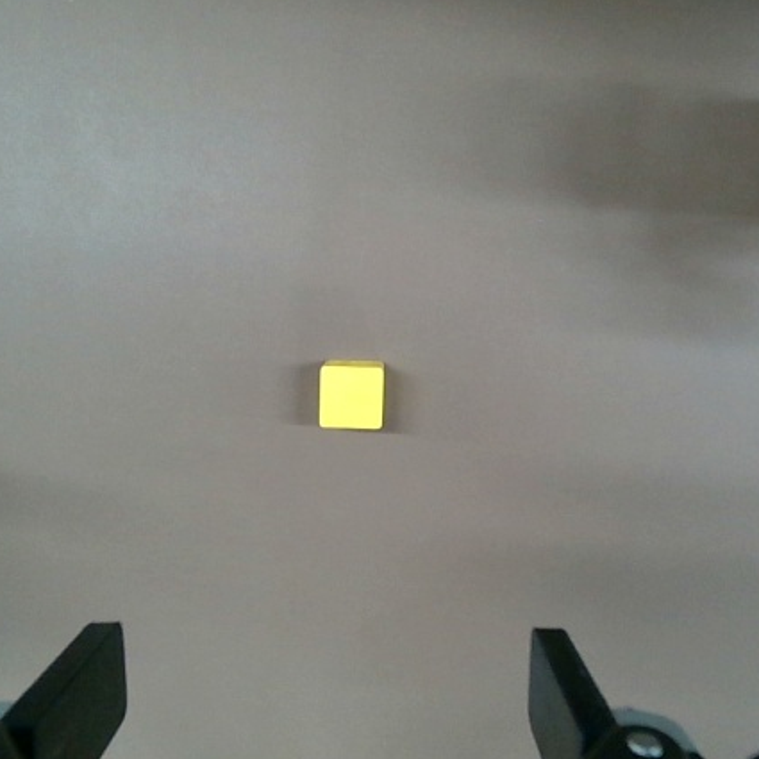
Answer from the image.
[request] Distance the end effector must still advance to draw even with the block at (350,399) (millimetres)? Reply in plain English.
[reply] The block at (350,399) is 383 mm ahead.
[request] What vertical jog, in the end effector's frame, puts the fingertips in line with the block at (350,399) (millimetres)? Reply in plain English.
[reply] About 11 mm up.
